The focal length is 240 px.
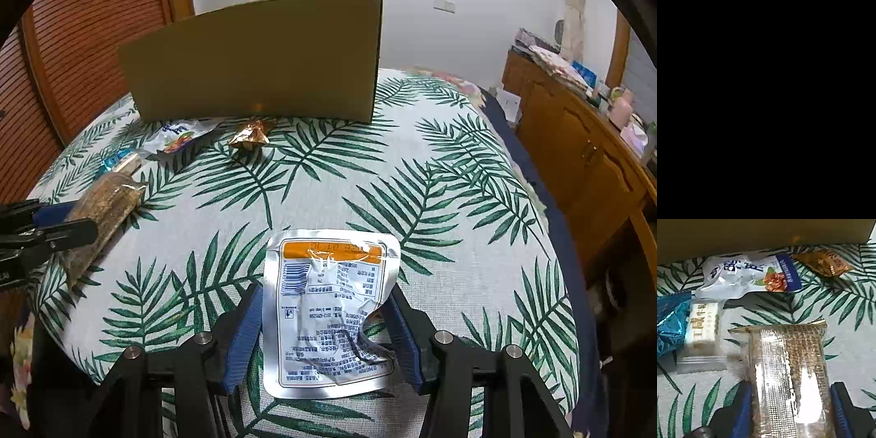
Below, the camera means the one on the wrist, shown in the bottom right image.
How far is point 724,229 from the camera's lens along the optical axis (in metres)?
0.22

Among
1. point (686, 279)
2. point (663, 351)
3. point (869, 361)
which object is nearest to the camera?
point (663, 351)

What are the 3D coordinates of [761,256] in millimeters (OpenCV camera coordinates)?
(-6, -77, 246)

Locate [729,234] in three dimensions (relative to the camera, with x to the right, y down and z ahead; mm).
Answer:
(-40, -95, 226)

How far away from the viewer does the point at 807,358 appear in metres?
0.13

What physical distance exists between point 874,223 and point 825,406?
262 millimetres

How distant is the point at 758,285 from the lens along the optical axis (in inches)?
7.52

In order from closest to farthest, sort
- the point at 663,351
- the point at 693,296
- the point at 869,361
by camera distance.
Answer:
the point at 663,351
the point at 869,361
the point at 693,296

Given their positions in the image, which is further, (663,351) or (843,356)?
(843,356)

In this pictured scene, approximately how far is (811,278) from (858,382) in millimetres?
117

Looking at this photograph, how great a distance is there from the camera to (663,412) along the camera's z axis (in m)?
0.13

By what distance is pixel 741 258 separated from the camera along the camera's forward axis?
0.23m

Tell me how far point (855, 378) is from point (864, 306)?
83 millimetres

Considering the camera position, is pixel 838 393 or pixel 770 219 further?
pixel 770 219

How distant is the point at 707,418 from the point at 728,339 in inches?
2.42

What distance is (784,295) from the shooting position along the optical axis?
20.9 centimetres

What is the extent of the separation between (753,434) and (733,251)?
19.6cm

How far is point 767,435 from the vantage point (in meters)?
0.10

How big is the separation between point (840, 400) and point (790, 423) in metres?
0.03

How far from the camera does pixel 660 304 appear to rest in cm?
17.8

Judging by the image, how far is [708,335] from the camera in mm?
155

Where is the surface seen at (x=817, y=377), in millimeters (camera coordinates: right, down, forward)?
(27, 26, 123)

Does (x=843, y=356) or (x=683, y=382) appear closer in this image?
(x=683, y=382)
